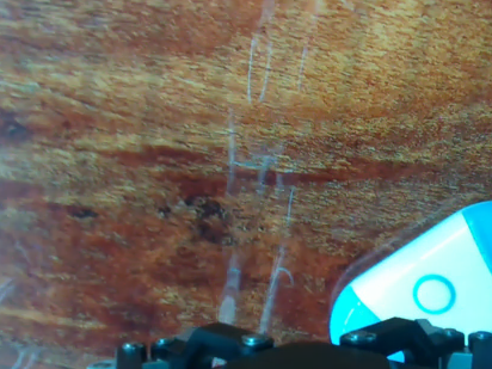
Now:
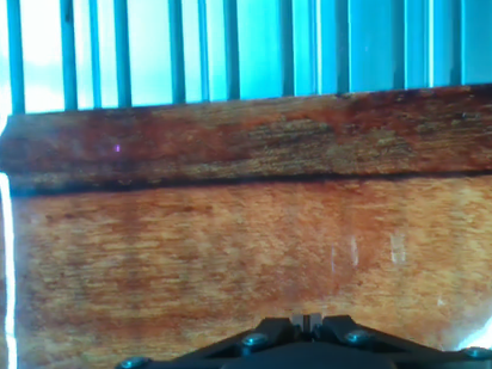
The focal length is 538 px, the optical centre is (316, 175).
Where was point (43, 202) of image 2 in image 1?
out of view
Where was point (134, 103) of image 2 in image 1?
out of view
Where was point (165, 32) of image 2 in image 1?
out of view
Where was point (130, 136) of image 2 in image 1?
out of view
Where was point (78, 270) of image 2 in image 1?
out of view
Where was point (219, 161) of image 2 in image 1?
out of view
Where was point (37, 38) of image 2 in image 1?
out of view
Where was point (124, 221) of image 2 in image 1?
out of view
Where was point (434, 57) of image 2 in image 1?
out of view
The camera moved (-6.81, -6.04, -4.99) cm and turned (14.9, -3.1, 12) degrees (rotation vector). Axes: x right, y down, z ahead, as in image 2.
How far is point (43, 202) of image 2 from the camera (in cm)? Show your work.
In image 1: out of view, so can't triangulate
Depth by eye ≈ 39.9 cm
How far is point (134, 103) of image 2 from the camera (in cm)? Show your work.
In image 1: out of view, so can't triangulate
Depth by eye ≈ 39.2 cm
